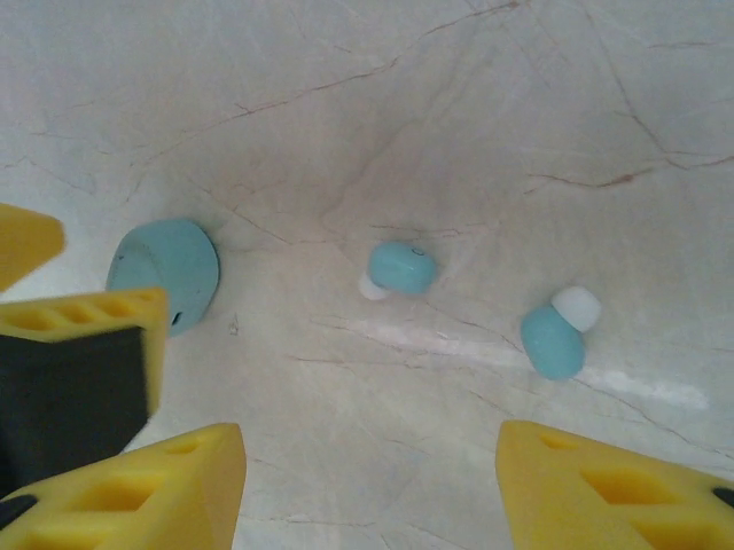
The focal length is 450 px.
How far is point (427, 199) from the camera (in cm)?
14.2
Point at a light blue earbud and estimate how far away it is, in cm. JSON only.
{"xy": [401, 268], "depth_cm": 13.9}
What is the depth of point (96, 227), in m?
0.233
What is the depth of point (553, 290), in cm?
13.1
